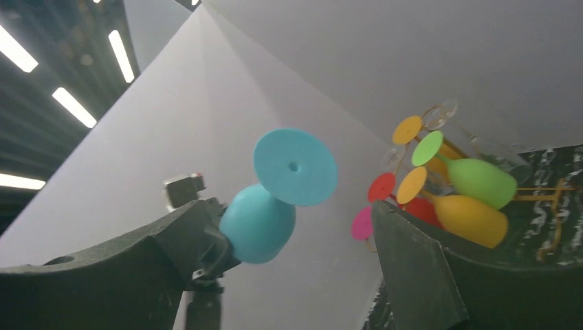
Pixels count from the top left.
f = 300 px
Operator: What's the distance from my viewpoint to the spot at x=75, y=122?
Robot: About 302.7 cm
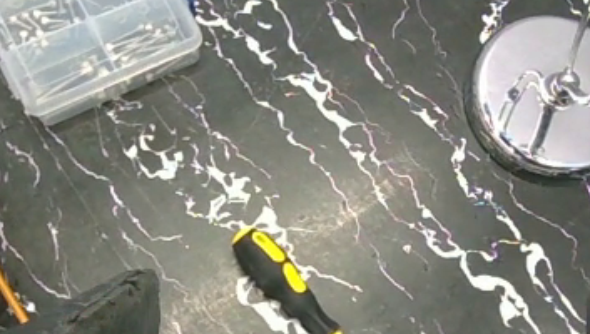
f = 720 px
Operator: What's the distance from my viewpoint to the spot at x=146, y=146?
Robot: About 56.3 cm
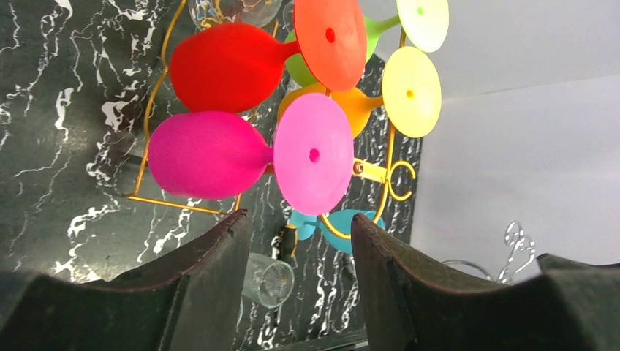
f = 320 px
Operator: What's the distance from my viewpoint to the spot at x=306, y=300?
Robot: About 67.1 cm
